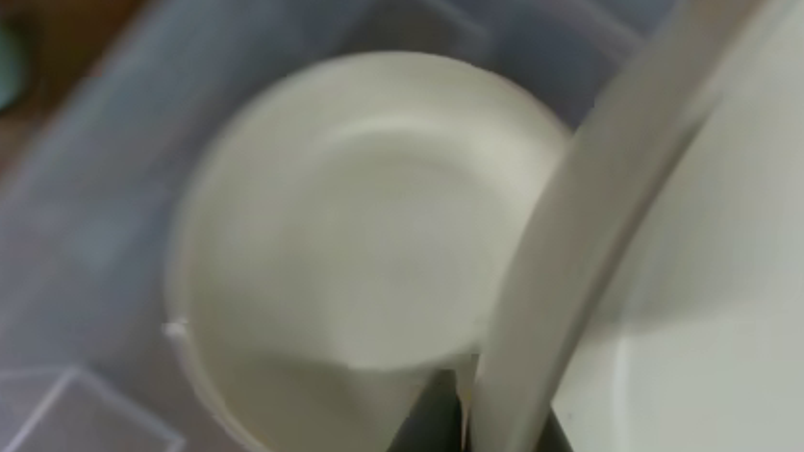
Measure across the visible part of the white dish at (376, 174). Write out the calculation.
Physical span: about 19.6 cm
Opposite edges: (254, 449), (427, 56)
Span in the image = sqrt((427 - 254)^2 + (449 - 56)^2) = 429 px
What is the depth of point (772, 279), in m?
0.107
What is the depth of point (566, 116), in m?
0.374
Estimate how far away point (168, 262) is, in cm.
34.1
